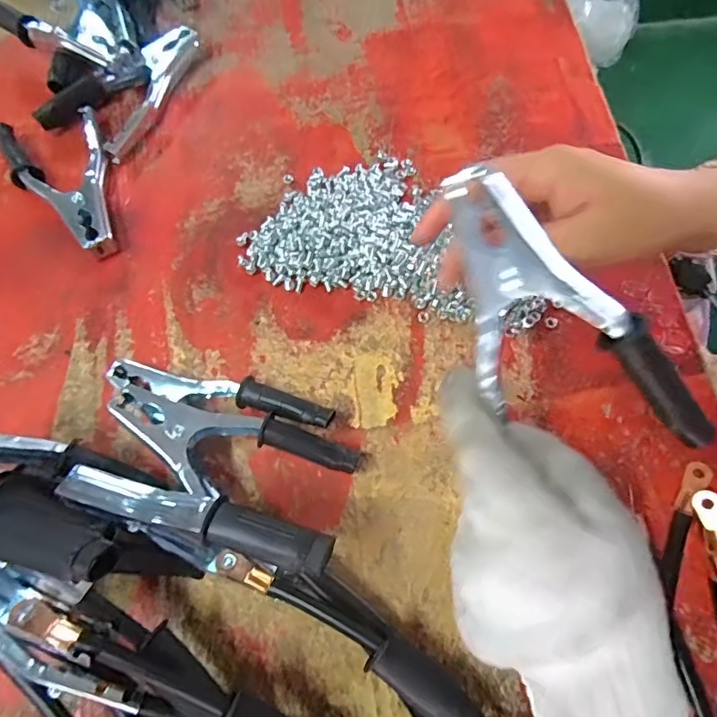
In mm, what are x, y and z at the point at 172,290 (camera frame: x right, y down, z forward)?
(-136, -50, 358)

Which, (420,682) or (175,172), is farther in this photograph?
(175,172)

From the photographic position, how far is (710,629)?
0.28 m

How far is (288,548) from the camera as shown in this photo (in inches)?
8.89

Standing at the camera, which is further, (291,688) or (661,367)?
(291,688)

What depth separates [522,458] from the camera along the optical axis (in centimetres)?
20.0

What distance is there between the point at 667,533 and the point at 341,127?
1.251 feet

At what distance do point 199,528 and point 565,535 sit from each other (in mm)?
160

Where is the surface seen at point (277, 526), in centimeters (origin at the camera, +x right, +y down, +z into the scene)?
(-3.8, 8.0, 23.4)

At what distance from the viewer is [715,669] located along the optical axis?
270mm

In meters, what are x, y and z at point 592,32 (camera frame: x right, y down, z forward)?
(0.712, -0.991, 1.485)

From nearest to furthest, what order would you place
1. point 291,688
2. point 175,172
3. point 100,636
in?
point 100,636
point 291,688
point 175,172

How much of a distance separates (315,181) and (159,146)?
13.7 centimetres

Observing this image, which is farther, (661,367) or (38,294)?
(38,294)

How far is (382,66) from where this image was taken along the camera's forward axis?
437mm

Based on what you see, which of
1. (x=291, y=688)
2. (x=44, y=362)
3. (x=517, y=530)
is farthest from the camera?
(x=44, y=362)

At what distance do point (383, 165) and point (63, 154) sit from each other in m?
0.27

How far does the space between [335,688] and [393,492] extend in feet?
0.36

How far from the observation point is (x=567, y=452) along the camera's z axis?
0.21 meters

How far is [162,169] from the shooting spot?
39.9 cm

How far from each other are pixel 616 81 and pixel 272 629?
2.00 m

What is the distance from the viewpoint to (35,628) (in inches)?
9.03

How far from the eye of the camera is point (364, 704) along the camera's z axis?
26.8 centimetres
